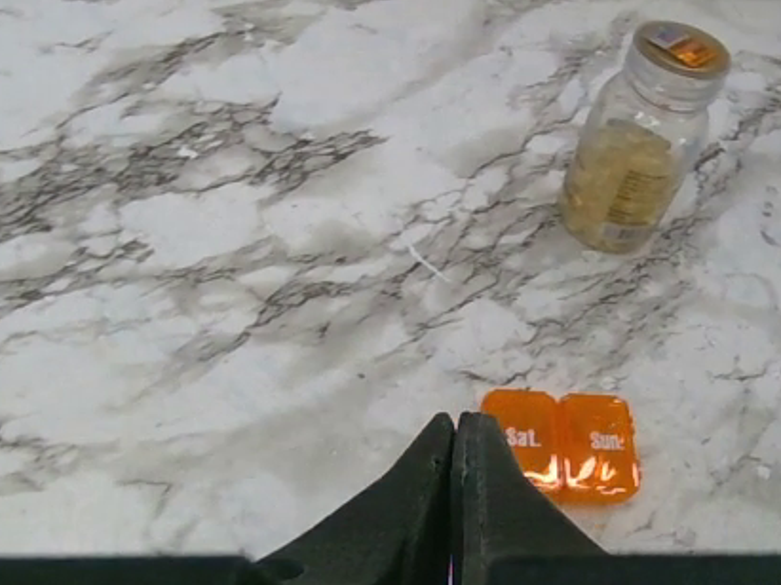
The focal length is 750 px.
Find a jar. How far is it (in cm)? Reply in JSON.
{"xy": [647, 126], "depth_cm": 29.5}
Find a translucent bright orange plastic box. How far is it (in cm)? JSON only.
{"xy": [574, 445], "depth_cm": 27.2}
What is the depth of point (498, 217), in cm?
35.1
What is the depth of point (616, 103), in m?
0.30
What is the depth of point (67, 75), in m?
0.34
